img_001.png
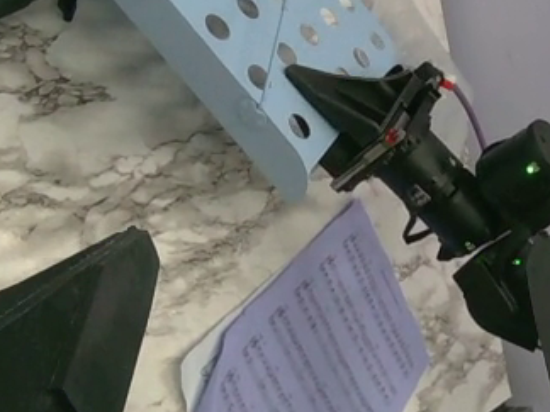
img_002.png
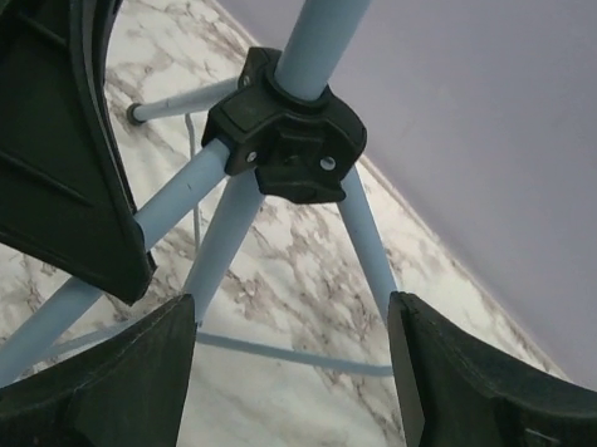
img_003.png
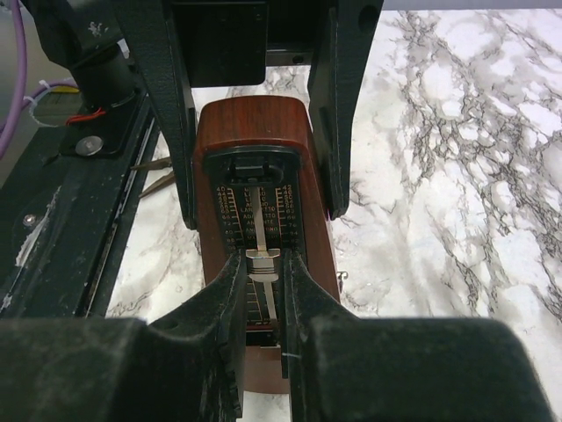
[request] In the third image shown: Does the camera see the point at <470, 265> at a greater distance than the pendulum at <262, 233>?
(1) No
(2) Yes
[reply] 2
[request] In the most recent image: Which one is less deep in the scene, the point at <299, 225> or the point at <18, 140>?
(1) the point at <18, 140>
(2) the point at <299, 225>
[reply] 2
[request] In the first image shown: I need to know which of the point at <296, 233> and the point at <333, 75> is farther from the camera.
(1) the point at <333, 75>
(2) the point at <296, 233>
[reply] 2
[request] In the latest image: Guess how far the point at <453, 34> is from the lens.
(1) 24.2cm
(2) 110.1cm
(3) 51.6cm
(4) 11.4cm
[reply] 3
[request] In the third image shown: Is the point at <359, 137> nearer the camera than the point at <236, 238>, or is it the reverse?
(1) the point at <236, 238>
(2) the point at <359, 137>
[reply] 1
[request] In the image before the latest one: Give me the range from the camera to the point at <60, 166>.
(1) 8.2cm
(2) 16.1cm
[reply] 2
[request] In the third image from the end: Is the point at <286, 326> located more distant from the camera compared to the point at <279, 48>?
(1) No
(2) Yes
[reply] 2
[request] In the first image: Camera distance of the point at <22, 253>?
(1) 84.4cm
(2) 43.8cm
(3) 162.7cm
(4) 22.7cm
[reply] 2
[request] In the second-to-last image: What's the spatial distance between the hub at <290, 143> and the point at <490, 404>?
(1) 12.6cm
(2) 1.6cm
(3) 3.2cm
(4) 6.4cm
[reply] 1
